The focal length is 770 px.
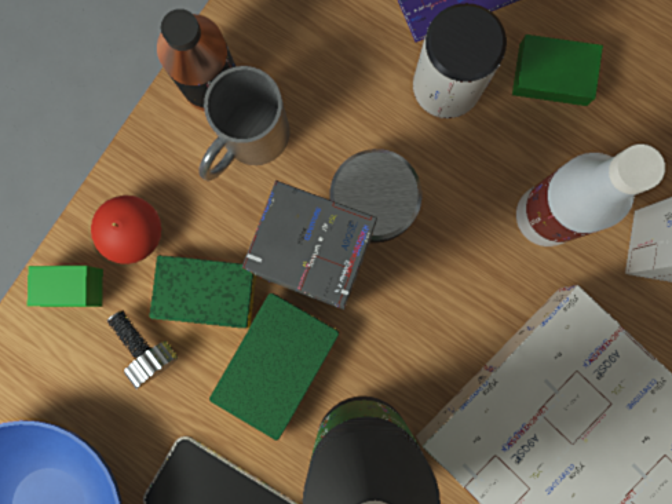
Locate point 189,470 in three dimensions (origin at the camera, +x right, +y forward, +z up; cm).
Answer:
(-13.8, 71.2, -20.5)

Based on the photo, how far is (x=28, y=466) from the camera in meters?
0.717

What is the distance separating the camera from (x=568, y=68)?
0.722 m

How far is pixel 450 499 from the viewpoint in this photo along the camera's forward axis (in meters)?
0.715

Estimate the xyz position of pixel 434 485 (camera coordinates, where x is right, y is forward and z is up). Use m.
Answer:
(0.062, 0.485, -0.147)

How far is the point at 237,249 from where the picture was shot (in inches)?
29.06

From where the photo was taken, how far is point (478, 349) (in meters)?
0.727

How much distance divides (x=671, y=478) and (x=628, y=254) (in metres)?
0.204

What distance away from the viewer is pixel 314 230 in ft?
1.773

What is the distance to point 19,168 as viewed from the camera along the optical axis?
170.1 centimetres

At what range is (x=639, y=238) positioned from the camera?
710 mm
